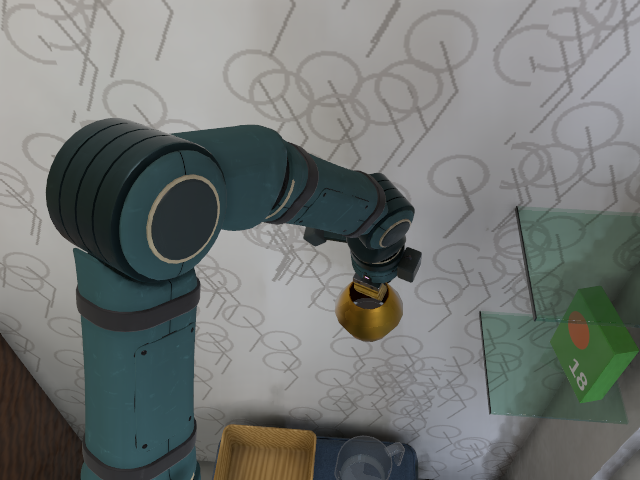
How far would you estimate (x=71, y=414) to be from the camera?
1.65 meters

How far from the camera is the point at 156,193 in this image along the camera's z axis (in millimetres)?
376

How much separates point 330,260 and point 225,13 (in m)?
0.47

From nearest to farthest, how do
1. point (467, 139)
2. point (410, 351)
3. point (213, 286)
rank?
point (467, 139)
point (213, 286)
point (410, 351)

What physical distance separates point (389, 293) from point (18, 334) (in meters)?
0.91

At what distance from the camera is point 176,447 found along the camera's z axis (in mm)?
494

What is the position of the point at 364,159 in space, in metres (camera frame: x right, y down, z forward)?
(0.063, -0.114, 0.871)

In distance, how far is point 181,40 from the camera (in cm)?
74.8

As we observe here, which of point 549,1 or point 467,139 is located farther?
point 467,139

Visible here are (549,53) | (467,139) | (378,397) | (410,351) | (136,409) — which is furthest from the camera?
(378,397)

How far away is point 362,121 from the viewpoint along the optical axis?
2.689 ft

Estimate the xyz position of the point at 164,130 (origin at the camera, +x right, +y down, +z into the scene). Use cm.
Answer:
(-21.8, -15.4, 86.0)

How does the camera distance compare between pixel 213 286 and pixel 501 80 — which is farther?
pixel 213 286

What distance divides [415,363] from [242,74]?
761 millimetres

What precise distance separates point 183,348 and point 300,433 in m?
1.04

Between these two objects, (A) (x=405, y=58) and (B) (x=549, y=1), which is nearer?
(B) (x=549, y=1)

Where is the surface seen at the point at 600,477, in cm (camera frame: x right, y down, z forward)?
(51.2, 43.4, 112.0)

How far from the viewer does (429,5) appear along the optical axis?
0.69 meters

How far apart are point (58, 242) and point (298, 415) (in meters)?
0.75

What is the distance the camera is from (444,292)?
1.10 meters

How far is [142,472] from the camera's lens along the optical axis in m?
0.47

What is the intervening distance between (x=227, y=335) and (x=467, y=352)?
1.617 feet

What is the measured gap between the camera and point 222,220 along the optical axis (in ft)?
1.43
